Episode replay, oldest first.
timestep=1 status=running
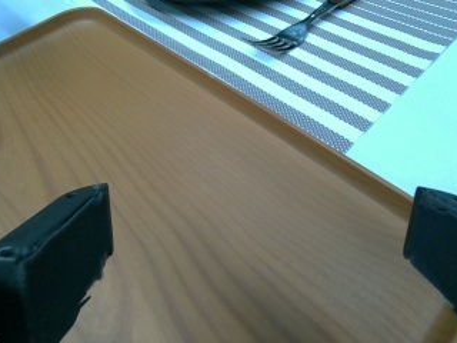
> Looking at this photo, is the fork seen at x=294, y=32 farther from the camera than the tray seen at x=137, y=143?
yes
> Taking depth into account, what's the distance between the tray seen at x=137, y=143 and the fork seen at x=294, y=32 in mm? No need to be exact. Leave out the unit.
162
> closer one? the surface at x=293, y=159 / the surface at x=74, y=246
surface at x=74, y=246
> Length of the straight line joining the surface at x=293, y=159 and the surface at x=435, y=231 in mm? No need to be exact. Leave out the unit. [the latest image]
111
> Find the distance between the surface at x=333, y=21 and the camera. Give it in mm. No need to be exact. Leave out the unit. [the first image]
270
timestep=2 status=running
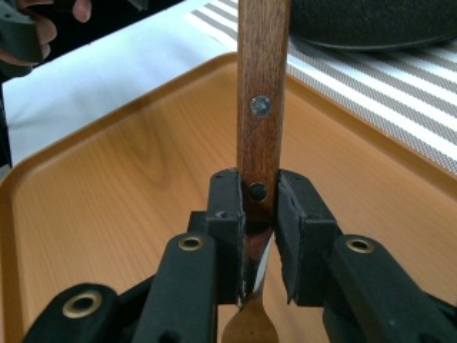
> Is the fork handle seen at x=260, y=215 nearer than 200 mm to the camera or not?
yes
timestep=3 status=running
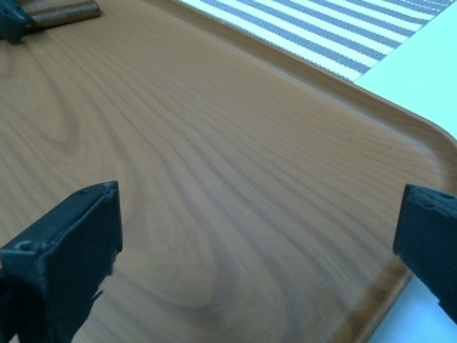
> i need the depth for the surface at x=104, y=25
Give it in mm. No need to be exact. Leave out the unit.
266
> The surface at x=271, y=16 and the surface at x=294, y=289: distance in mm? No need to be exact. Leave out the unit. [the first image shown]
241
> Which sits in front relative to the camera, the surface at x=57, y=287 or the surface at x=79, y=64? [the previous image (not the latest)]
surface at x=57, y=287
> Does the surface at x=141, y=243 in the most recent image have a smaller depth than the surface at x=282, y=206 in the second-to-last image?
no
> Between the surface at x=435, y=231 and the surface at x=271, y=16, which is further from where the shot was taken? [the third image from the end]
surface at x=271, y=16
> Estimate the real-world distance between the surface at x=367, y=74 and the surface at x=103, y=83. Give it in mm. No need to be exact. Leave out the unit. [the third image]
183
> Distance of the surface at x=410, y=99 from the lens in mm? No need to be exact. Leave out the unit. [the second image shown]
245
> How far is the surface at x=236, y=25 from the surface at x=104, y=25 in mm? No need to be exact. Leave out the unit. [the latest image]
113
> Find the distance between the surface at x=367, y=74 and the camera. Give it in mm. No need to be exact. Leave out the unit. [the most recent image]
215
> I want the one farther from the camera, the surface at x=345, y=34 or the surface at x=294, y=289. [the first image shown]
surface at x=345, y=34
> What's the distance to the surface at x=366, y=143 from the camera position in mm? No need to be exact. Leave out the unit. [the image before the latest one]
221
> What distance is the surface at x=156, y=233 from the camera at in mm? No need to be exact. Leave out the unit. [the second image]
213
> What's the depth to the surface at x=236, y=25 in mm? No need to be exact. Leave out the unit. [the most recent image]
263
